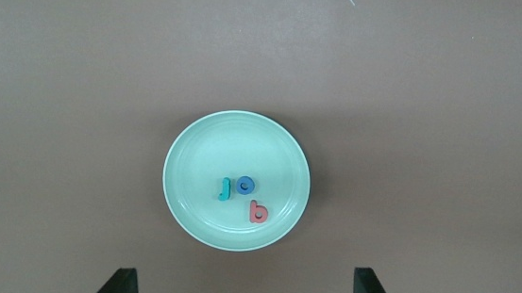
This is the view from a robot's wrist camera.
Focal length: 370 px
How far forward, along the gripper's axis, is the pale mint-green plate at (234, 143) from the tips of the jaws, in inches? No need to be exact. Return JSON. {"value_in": 14}
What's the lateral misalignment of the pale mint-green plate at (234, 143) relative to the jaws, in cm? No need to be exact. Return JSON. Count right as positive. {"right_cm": -4}
